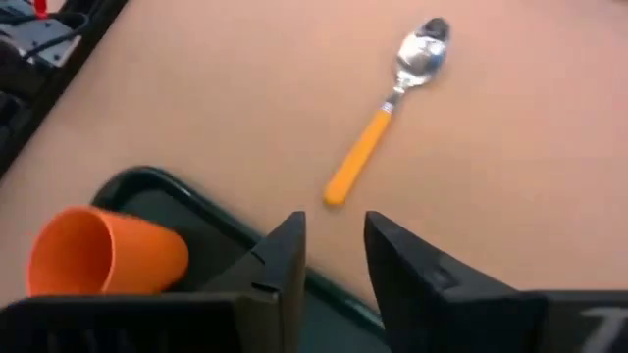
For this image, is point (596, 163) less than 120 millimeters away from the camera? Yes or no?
no
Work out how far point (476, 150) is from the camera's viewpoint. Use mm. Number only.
275
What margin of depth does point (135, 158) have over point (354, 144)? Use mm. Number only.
65
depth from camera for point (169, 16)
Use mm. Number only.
405
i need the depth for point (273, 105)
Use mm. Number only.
337
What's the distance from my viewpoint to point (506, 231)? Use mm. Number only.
256
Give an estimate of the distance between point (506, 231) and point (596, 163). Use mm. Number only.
87
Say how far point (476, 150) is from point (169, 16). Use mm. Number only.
393
